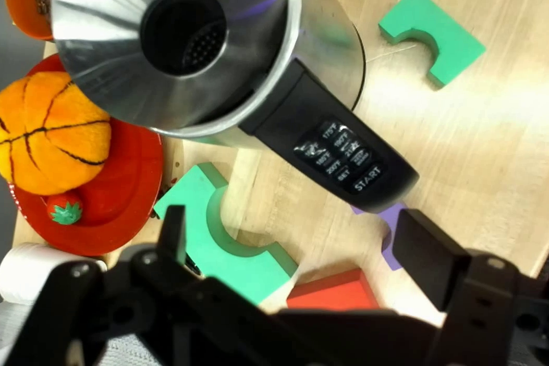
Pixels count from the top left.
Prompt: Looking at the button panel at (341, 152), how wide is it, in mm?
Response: About 24 millimetres

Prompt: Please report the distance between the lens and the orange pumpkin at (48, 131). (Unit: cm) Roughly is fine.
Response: About 40 centimetres

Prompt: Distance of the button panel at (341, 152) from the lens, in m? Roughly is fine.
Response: About 0.19 metres

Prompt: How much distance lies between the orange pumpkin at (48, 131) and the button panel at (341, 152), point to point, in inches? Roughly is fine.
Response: About 13 inches

